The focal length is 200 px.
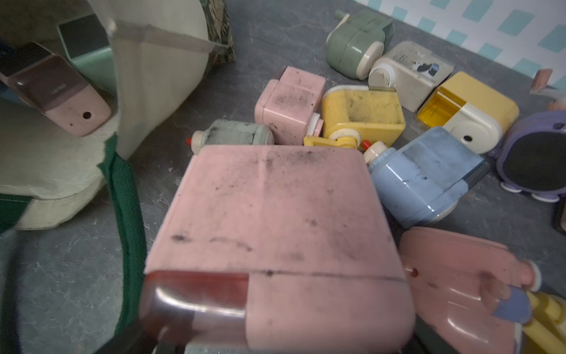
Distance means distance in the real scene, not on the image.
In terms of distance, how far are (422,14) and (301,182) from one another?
1.765ft

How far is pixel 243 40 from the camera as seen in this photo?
1.249 feet

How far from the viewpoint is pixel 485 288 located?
0.404 feet

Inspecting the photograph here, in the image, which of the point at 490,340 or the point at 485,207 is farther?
the point at 485,207

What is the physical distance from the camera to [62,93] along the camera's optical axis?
22.2 cm

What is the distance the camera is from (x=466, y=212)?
221 millimetres

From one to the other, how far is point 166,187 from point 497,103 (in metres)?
0.40

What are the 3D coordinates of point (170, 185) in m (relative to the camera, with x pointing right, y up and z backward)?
(-0.127, -0.013, -0.232)

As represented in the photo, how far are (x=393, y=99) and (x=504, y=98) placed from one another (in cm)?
13.7

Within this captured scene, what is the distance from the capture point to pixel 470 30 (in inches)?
14.80

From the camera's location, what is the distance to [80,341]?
0.16 meters

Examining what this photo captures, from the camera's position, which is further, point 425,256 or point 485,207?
point 485,207

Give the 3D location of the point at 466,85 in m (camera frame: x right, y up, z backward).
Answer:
(0.236, 0.104, -0.249)

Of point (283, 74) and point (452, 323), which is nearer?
point (452, 323)

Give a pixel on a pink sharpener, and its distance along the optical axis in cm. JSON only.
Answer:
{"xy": [275, 221], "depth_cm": 6.6}

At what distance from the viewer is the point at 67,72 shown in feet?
0.72

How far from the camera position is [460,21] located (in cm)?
37.9

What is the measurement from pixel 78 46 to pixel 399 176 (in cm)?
37.8
